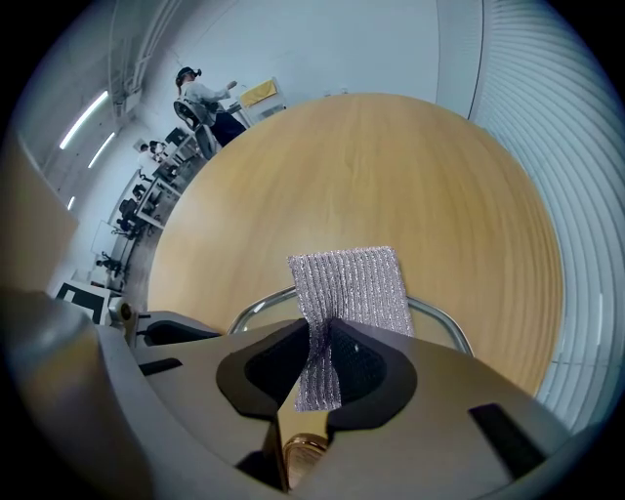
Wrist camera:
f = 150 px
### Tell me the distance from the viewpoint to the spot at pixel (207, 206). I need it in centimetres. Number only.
31.4

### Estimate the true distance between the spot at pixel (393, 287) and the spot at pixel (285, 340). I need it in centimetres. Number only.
9.3

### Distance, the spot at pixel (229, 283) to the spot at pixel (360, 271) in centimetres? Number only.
18.9

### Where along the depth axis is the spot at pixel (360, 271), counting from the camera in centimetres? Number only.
11.5

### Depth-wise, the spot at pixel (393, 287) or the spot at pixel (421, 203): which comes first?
spot at pixel (393, 287)

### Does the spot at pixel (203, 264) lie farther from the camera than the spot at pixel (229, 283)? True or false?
true

